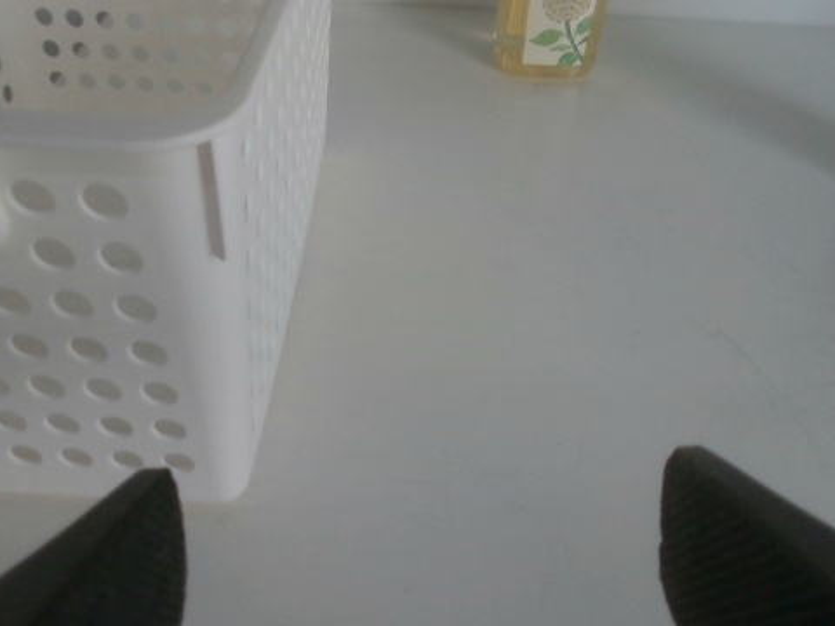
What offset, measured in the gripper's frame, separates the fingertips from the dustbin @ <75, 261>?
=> Shift 8.0 cm left, 1.7 cm up and 7.6 cm forward.
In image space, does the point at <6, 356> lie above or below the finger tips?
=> The point at <6, 356> appears above the finger tips in the frame.
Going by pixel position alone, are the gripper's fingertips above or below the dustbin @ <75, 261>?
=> The gripper's fingertips appear below the dustbin @ <75, 261> in the frame.
